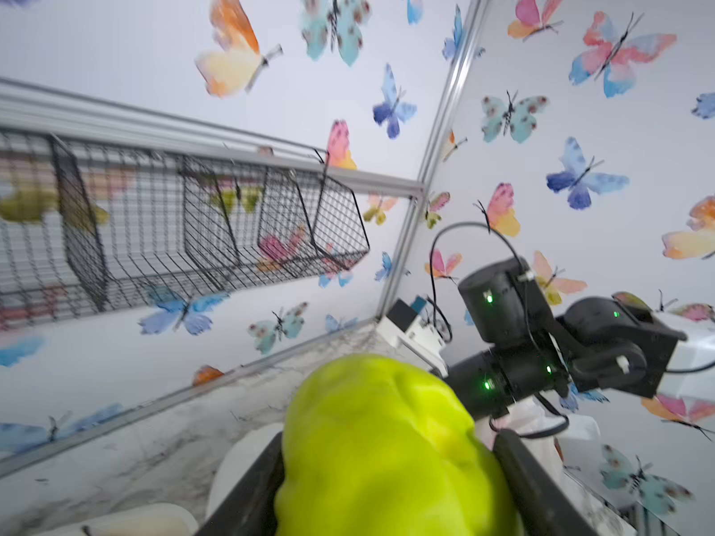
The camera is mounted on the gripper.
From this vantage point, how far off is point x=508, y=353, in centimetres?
27 centimetres.
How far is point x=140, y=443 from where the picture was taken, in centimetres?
47 centimetres.
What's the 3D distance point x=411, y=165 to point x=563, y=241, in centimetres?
39 centimetres.
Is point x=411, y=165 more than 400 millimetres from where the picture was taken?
Yes.
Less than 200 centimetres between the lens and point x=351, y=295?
Yes.
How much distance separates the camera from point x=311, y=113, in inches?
20 inches.
